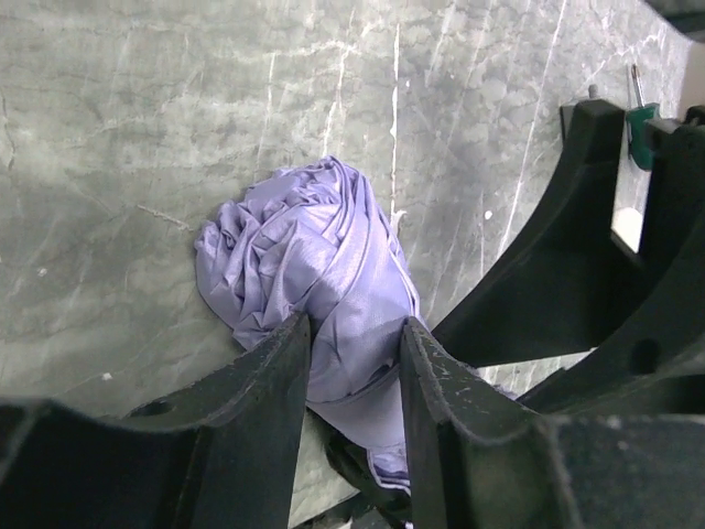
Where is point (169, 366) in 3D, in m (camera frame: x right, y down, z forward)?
(-0.060, 0.033, 0.158)

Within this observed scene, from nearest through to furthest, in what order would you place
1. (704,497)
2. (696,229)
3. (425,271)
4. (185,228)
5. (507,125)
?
(704,497) → (696,229) → (185,228) → (425,271) → (507,125)

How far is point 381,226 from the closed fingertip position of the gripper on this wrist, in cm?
3.8

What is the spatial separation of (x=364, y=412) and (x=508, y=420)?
3.83 inches

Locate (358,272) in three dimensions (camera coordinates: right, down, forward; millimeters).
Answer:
(2, 3, 152)

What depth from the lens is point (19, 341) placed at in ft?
0.425

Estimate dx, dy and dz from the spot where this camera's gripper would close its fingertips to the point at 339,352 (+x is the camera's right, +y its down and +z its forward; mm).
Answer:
(-5, 9, 0)

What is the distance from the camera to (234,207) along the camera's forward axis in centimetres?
16.0

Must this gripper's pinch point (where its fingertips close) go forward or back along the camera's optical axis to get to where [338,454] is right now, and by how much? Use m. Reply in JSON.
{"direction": "forward", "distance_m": 0.052}

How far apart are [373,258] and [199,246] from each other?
0.185 feet

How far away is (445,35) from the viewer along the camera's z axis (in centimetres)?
23.9

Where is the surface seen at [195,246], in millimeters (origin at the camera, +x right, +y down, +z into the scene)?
(-51, -6, 158)

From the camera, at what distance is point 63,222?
0.440ft

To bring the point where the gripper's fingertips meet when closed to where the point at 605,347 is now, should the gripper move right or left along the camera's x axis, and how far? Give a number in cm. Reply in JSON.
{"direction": "right", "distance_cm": 6.4}

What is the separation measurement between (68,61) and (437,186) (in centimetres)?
16.7

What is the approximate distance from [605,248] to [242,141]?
0.136 metres

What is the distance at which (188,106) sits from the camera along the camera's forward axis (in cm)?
15.5

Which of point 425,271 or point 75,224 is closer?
point 75,224

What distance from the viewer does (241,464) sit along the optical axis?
7.3cm

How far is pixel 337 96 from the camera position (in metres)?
0.196

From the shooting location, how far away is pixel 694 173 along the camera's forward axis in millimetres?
125

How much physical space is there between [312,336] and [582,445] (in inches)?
4.67

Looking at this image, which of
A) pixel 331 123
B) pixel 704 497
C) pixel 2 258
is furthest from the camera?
pixel 331 123

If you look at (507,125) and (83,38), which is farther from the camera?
(507,125)

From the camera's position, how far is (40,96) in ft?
0.419

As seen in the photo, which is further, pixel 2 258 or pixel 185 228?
pixel 185 228
